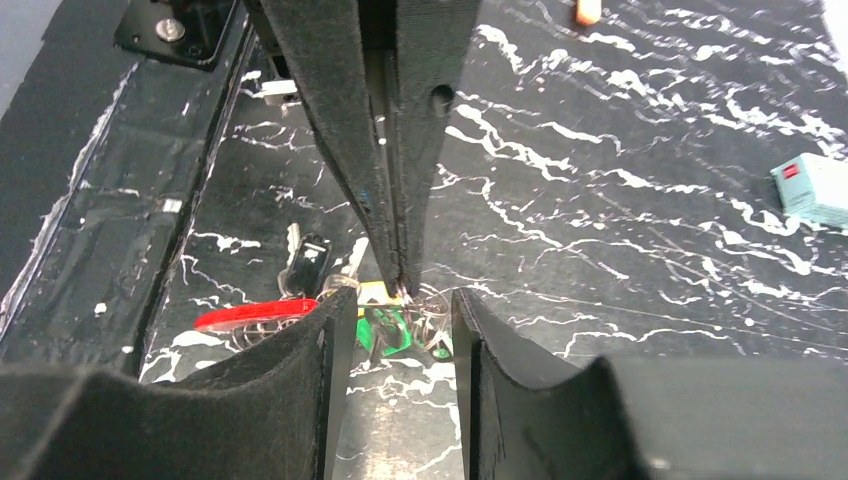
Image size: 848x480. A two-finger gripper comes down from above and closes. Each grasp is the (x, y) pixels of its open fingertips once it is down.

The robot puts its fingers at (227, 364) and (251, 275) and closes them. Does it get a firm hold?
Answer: Yes

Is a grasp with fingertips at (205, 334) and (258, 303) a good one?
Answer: No

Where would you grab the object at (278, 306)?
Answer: [[240, 352], [250, 289]]

